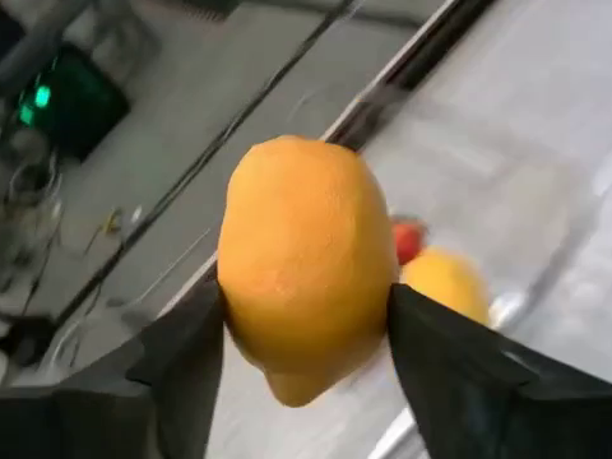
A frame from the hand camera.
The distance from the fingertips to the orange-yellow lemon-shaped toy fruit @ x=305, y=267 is 0.020 m.
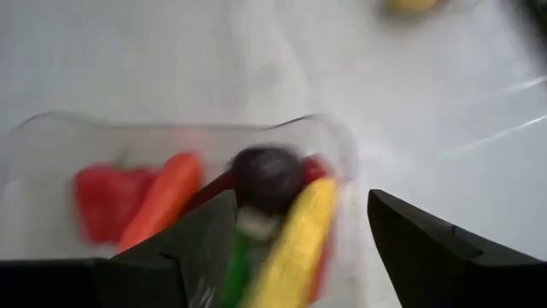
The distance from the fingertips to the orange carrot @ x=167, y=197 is 0.156 m.
